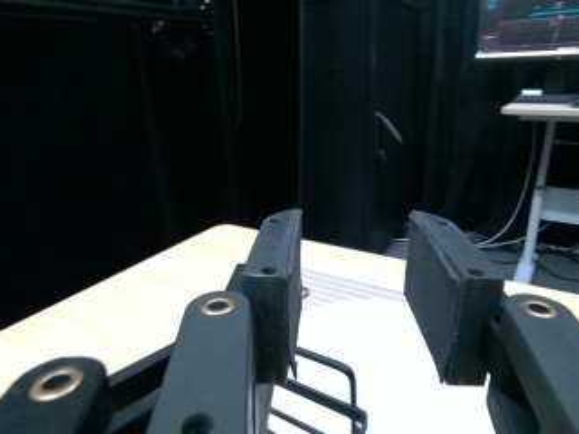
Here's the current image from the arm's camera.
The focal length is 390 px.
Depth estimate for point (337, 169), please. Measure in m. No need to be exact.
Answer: That's 1.62 m.
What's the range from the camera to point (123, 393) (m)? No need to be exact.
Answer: Close to 0.06 m.
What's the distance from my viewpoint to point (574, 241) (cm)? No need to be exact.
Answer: Its depth is about 174 cm.
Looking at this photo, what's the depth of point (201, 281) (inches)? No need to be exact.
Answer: Depth: 21 in.
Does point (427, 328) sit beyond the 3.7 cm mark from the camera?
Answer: yes
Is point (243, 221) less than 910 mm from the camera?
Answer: no
